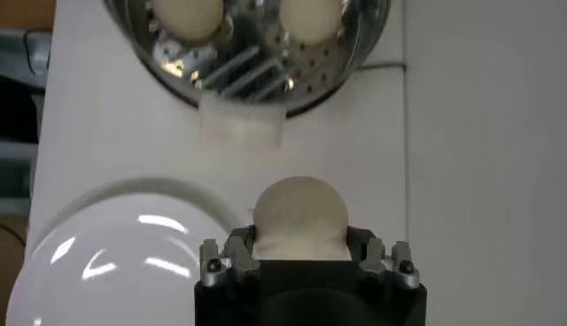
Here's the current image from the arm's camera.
Distance between the spot at column 329, row 306 and the spot at column 81, row 20 please
Options: 1.52 meters | 0.34 meters | 0.56 meters | 0.92 meters
0.56 meters
Let me know the depth of the spot at column 89, row 305.
Options: 0.92 meters | 0.62 meters | 0.42 meters
0.42 meters
Depth to the spot at column 329, row 306, please.
Options: 0.42 meters | 0.13 meters | 0.19 meters | 0.28 meters
0.13 meters
am i right that the spot at column 511, row 19 is further from camera than the spot at column 439, row 212
Options: Yes | No
No
How much distance separates the camera from the spot at column 443, row 314?
Options: 0.85 meters | 0.29 meters | 0.42 meters | 0.60 meters
0.42 meters
At what distance from the camera does the spot at column 450, row 288 appear?
Options: 0.41 meters | 0.77 meters
0.41 meters
